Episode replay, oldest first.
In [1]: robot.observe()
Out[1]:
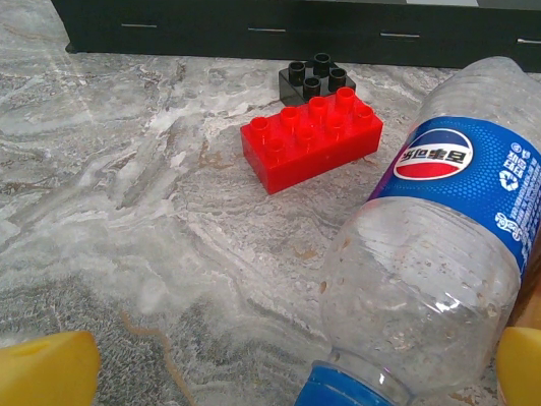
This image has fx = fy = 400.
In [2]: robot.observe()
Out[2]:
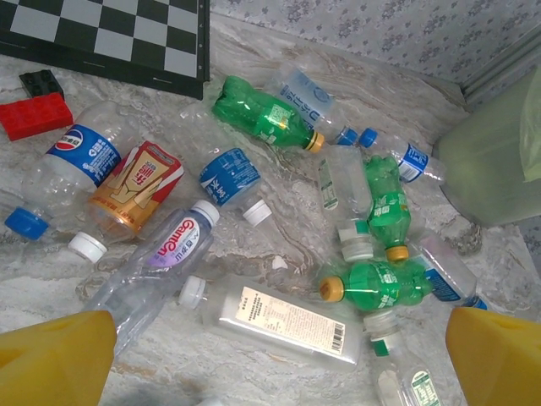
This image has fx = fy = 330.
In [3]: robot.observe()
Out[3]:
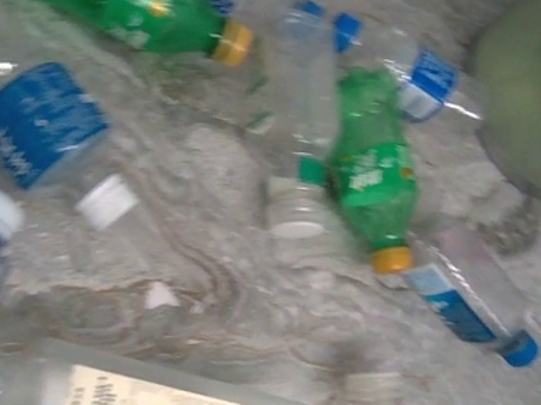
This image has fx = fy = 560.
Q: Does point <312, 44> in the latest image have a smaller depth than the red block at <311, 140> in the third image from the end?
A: No
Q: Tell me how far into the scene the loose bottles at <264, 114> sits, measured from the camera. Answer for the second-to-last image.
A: 44.2 cm
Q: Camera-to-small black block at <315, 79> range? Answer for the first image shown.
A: 20.9 cm
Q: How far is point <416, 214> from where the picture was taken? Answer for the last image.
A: 50.7 cm
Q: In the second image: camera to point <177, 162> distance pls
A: 35.8 cm
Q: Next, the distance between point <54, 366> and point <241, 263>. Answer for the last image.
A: 16.5 cm
